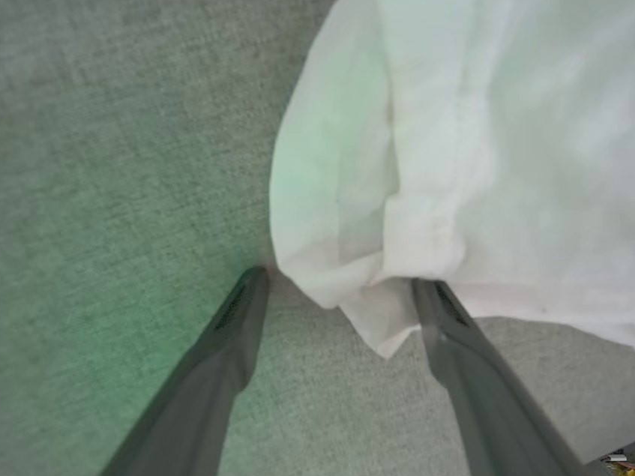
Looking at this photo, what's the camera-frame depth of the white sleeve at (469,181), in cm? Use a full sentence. The z-distance from the camera to the white sleeve at (469,181) is 8.5 cm.
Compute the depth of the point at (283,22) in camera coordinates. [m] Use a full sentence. Seen from the camera, the point at (283,22) lies at a depth of 0.070 m.
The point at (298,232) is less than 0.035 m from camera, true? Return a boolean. false
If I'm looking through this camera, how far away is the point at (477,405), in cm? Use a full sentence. The z-distance from the camera to the point at (477,405) is 6.4 cm.
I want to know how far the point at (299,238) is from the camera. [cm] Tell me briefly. The depth of the point at (299,238) is 8.7 cm.
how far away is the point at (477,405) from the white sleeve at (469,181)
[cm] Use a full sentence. The straight-line distance between the white sleeve at (469,181) and the point at (477,405) is 4.9 cm.
